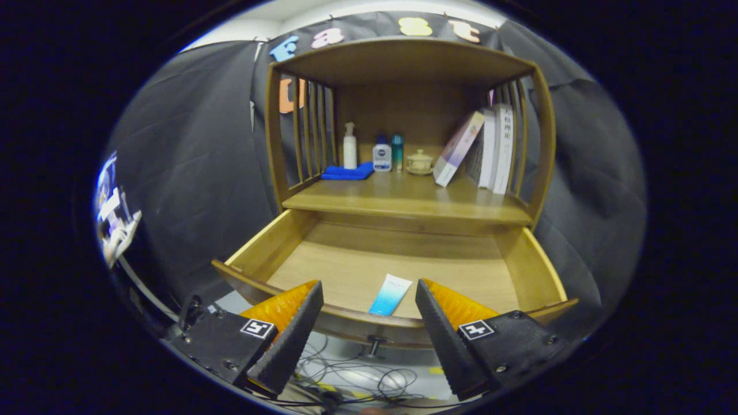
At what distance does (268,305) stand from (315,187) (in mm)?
408

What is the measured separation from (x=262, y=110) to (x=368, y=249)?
1122mm

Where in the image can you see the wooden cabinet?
(403, 57)

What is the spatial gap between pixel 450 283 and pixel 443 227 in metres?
0.18

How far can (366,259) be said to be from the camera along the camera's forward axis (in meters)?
0.37

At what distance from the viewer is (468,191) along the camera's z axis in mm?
412

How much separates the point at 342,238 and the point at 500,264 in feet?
1.22

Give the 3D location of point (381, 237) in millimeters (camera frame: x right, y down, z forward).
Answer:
(19, 74, 438)

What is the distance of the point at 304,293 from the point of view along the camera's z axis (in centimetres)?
11.7

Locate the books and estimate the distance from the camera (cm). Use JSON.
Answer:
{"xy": [495, 147], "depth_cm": 36.3}

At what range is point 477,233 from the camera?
415 mm

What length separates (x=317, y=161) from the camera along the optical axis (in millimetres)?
521

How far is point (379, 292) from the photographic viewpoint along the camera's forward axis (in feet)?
0.94

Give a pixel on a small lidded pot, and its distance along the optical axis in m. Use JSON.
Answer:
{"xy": [419, 162], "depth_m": 0.517}

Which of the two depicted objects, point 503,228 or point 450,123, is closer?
point 503,228

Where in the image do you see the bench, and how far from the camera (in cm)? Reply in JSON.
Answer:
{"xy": [403, 202], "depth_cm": 35.8}

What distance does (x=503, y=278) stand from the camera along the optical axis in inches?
10.84

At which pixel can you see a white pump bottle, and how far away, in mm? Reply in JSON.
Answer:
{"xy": [350, 147], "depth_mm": 566}

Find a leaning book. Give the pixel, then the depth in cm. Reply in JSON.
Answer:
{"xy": [458, 149], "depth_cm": 39.0}

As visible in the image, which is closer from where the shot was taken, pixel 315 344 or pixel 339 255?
pixel 339 255

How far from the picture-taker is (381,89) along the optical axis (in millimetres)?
487

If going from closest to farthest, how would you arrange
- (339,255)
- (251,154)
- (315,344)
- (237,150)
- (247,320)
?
(247,320) < (339,255) < (315,344) < (237,150) < (251,154)

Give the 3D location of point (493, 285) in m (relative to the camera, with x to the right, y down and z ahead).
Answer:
(0.223, 0.161, 0.266)
